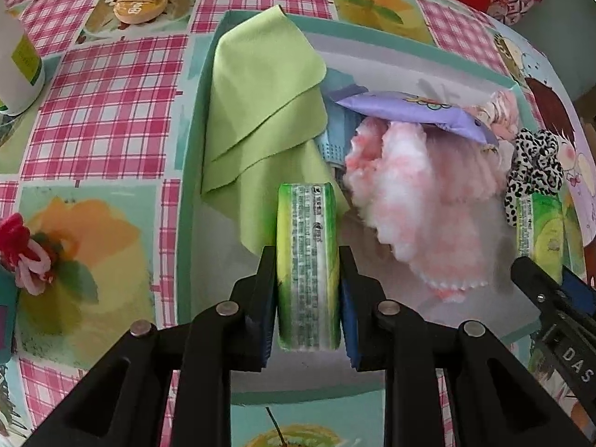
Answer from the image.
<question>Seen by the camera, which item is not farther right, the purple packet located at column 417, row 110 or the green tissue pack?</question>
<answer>the green tissue pack</answer>
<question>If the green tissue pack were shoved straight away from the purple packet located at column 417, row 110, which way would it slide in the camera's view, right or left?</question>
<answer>left</answer>
